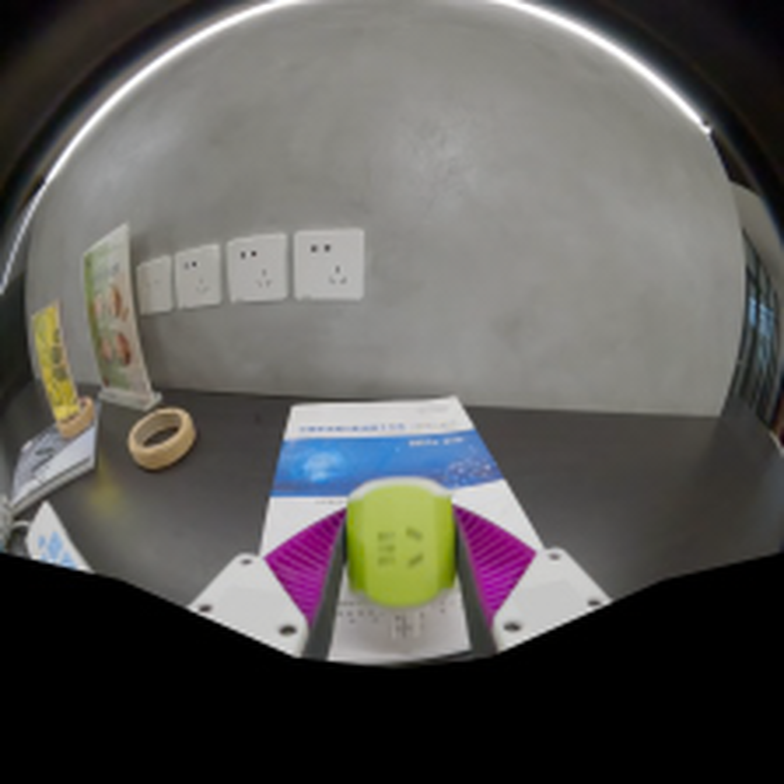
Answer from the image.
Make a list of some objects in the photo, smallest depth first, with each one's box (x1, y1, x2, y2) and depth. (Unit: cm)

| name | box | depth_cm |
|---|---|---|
| tan tape roll | [130, 410, 196, 469] | 29.2 |
| blue and white book | [262, 396, 542, 665] | 30.5 |
| white wall socket | [294, 231, 364, 301] | 34.6 |
| white wall socket | [175, 245, 220, 308] | 34.7 |
| white wall socket | [228, 234, 287, 301] | 34.8 |
| white wall socket | [136, 256, 175, 315] | 35.4 |

